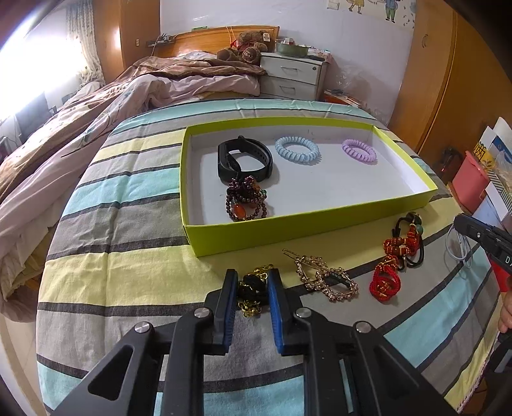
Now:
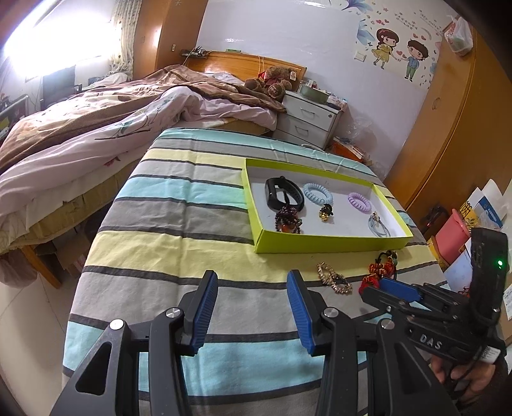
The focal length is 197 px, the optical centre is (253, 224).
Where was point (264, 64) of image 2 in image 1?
[233, 33]
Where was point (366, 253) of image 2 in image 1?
[378, 223]
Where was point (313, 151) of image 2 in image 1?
[293, 102]
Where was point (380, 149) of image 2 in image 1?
[376, 96]
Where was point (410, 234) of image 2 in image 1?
[434, 186]
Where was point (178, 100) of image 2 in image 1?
[139, 89]
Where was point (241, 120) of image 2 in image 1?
[218, 92]
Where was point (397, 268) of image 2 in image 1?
[423, 237]
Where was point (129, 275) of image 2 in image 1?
[62, 310]
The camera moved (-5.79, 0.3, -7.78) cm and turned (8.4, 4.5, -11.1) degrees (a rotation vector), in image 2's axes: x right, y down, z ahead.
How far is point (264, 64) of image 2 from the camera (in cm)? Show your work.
In image 1: (233, 33)
Lens distortion: too large to triangulate
Estimated depth ≈ 138.1 cm
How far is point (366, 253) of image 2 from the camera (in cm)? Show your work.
In image 1: (378, 223)
Lens distortion: too large to triangulate
Estimated depth ≈ 24.3 cm
